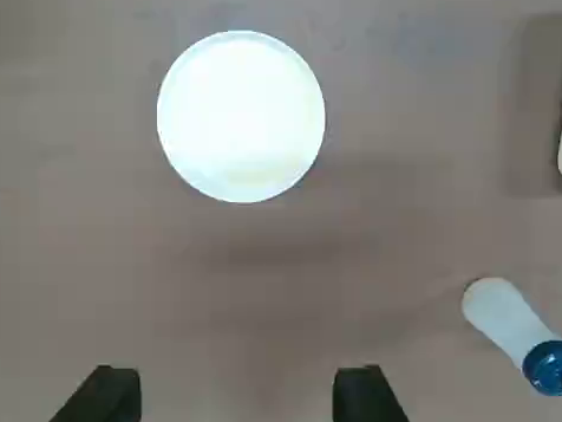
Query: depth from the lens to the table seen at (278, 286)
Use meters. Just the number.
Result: 0.580
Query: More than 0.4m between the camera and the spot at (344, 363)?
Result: yes
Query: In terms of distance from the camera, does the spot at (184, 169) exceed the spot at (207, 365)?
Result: no
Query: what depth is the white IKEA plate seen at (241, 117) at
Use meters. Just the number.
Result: 0.521
